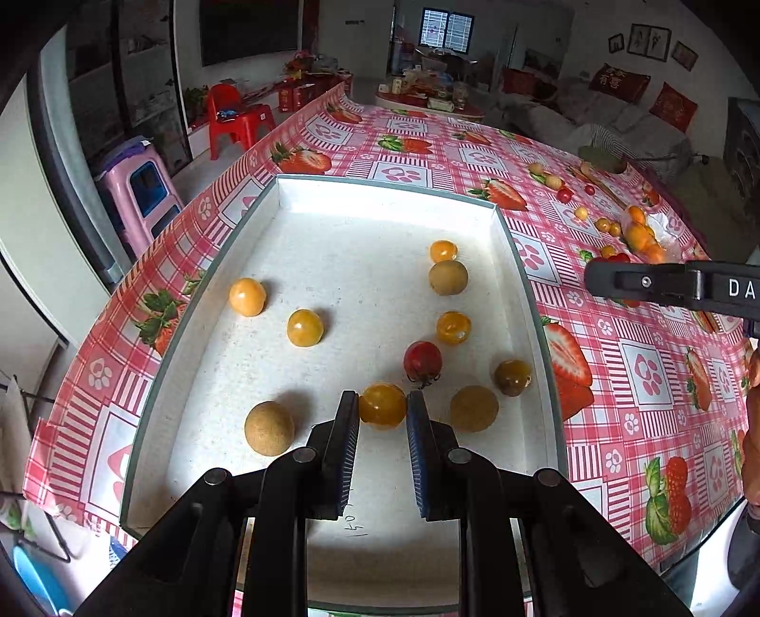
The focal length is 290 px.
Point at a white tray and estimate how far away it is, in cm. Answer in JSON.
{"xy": [280, 190], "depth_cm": 24.3}
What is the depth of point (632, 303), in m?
0.239
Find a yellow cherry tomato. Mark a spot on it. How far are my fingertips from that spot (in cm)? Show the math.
Where the fingertips would meet: pixel (382, 401), depth ≈ 13.1 cm
Yellow cherry tomato: pixel (383, 405), depth ≈ 11.4 cm
Ahead = object depth - fingertip depth = 11.4 - 13.1 = -1.7 cm
Right of the fingertips ≈ 0.0 cm
Down from the fingertips ≈ -0.3 cm
Distance = √(ahead² + right² + down²) = √((-1.7)² + 0.0² + (-0.3)²) = 1.7 cm
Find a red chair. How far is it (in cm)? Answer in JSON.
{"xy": [238, 119], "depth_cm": 131.5}
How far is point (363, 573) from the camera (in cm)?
10.2
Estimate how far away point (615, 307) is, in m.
0.232
